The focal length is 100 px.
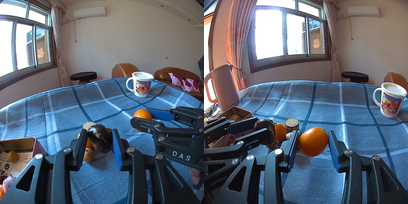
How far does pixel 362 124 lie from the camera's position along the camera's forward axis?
0.225 meters

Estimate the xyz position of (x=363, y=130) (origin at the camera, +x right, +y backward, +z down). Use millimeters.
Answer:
(145, -204, 70)

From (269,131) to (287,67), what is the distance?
1.432m

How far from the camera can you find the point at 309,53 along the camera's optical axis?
5.678ft

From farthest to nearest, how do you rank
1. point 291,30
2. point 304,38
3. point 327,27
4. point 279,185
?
point 327,27 > point 304,38 > point 291,30 > point 279,185

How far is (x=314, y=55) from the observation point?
6.034 ft

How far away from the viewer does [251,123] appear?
134mm

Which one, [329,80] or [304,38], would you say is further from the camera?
[329,80]

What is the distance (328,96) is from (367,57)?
2155mm

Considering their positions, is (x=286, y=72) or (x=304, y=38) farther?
(x=304, y=38)

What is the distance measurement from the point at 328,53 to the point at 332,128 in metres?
2.249

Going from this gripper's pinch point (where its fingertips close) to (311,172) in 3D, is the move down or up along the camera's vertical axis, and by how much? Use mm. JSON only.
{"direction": "down", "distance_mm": 73}

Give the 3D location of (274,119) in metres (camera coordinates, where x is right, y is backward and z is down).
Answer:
(-0.095, -0.272, 0.050)

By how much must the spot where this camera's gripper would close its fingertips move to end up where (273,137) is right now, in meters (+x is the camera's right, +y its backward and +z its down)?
(-0.059, -0.008, 0.009)

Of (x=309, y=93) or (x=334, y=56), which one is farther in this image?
(x=334, y=56)

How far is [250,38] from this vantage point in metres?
0.864

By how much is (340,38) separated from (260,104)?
2.528 metres

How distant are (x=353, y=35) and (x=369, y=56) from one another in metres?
0.657

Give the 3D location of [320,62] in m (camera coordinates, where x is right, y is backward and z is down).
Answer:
(0.306, -1.929, -0.857)

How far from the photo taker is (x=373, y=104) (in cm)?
29.3

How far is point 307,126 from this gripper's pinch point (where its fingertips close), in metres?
0.120

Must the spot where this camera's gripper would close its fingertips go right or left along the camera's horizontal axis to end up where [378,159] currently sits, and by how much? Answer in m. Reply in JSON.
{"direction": "right", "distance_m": 0.051}

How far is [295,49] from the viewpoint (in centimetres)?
153.3

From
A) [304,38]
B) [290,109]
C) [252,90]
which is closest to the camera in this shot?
[290,109]

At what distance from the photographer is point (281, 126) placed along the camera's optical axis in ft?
0.656

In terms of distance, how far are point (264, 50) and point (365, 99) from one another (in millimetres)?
1384

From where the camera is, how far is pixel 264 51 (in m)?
1.156
